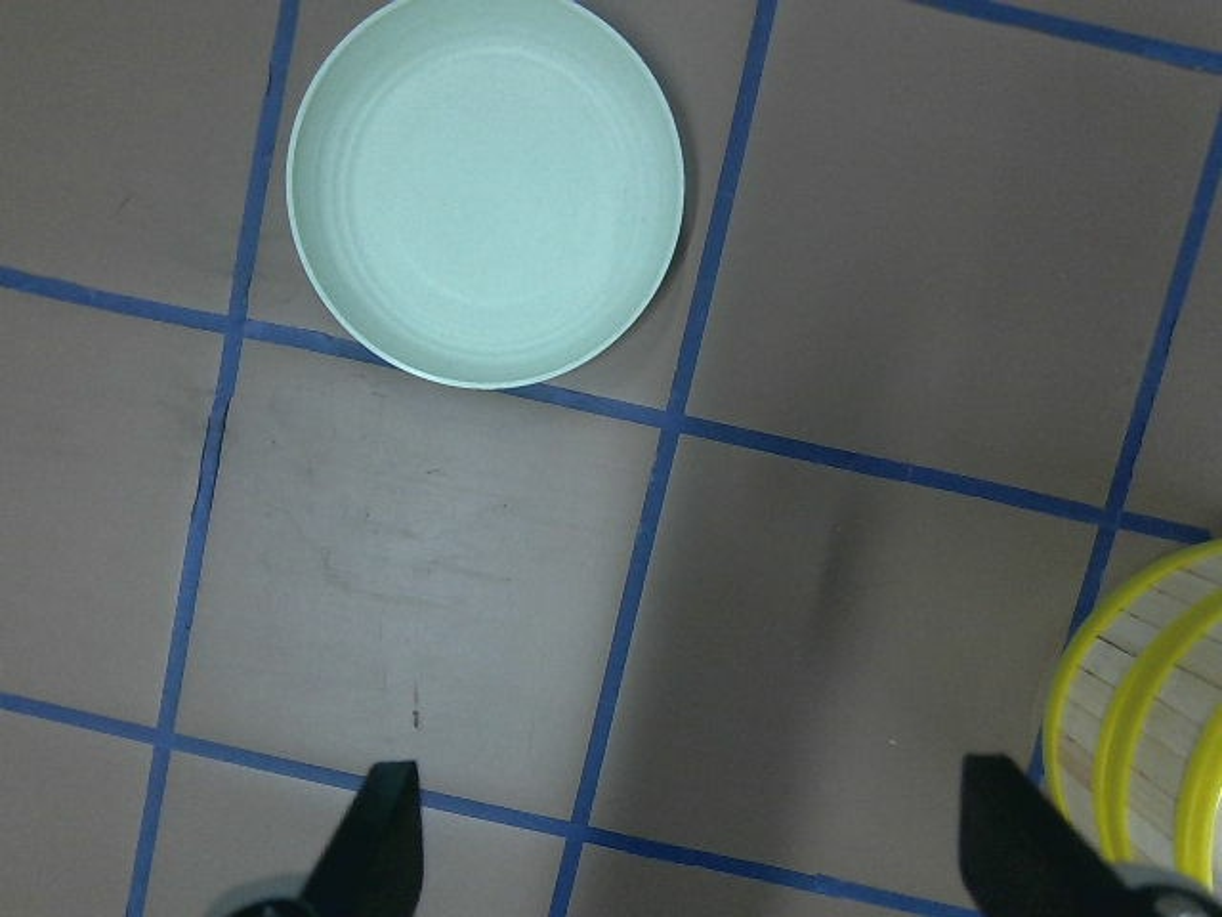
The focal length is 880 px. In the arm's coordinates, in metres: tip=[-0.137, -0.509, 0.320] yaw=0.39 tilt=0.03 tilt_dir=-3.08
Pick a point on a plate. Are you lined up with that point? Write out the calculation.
Plate: pixel (485, 157)
Spot straight below the gripper: (657, 509)
Error right in the image ~ -0.090 m
Error up in the image ~ 0.187 m
Image right, in the arm's axes = (cos(yaw), sin(yaw)) = (cos(0.39), sin(0.39)) = (0.925, 0.380)
Image up, in the arm's axes = (-sin(yaw), cos(yaw)) = (-0.380, 0.925)
Move = error right * image right + error up * image up = -0.090 * (0.925, 0.380) + 0.187 * (-0.380, 0.925) = (-0.154, 0.139) m
New position = tip + move = (-0.137, -0.509) + (-0.154, 0.139) = (-0.291, -0.370) m
Length of the move = sqrt((-0.154)**2 + 0.139**2) = 0.207 m
Lined up (within 0.02 m)? 0.207 >= 0.02, so no
